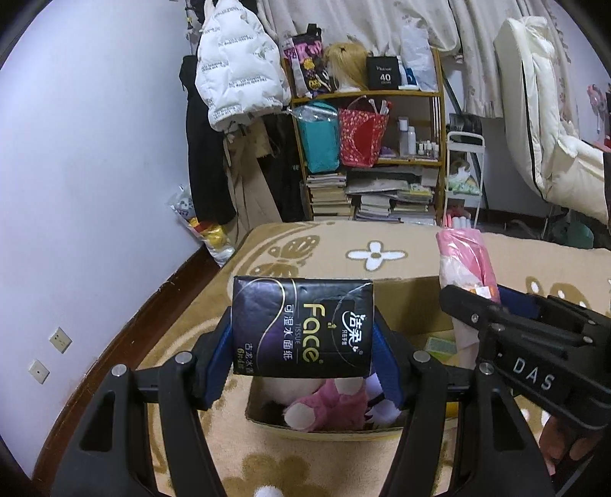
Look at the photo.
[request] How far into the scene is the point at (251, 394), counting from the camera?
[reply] Roughly 156 millimetres from the viewpoint.
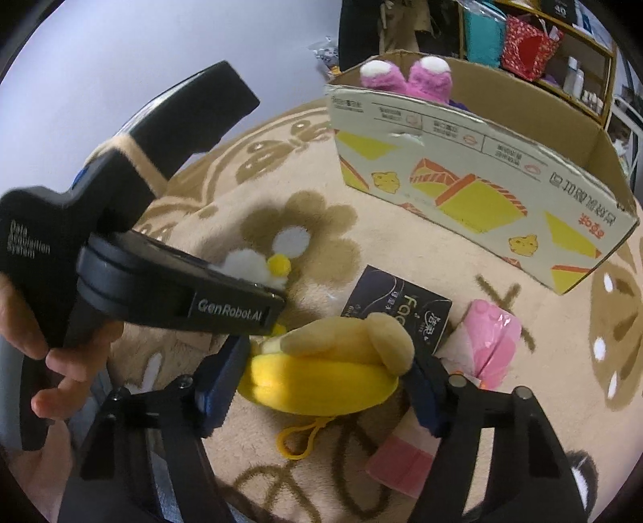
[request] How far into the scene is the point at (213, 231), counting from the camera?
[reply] Roughly 237 millimetres from the viewpoint.
